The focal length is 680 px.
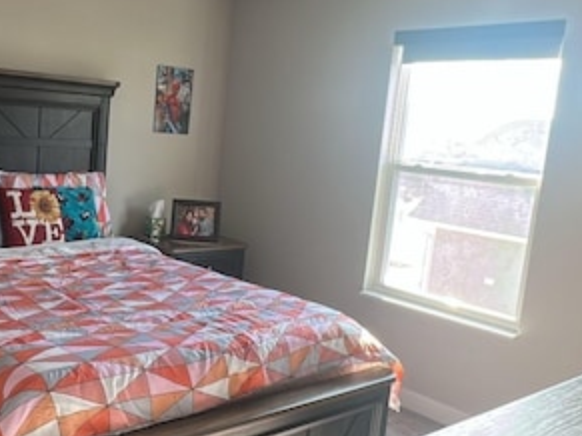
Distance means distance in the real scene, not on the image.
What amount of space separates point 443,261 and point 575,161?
896mm

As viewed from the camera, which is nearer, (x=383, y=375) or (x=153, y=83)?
(x=383, y=375)

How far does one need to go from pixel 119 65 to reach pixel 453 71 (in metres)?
2.03

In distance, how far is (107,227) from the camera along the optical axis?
3913 millimetres

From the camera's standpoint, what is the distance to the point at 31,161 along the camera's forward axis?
12.6ft

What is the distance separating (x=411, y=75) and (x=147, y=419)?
265 cm

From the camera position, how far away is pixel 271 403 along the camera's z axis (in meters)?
2.34

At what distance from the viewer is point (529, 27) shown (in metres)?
3.38

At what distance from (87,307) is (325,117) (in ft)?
7.20

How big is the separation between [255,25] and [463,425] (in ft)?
12.4

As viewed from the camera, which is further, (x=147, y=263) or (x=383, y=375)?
(x=147, y=263)

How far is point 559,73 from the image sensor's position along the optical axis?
332 cm

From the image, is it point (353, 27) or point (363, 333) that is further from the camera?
point (353, 27)

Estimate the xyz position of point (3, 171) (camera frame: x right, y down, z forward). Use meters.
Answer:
(-1.63, -0.27, 3.69)

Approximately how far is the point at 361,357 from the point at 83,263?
1.45m

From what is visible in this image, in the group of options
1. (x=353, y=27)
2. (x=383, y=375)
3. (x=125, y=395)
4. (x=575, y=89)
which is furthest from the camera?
(x=353, y=27)

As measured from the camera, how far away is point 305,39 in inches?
172

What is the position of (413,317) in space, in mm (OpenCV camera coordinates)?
(660, 549, 3875)

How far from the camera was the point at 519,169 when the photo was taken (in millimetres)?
3545

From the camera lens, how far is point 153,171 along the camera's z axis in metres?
4.58

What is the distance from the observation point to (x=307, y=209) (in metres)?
4.39

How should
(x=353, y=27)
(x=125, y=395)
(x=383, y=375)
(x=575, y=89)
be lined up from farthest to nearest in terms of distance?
(x=353, y=27) > (x=575, y=89) > (x=383, y=375) > (x=125, y=395)

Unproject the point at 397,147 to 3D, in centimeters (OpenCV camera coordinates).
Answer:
(59, -41, 402)
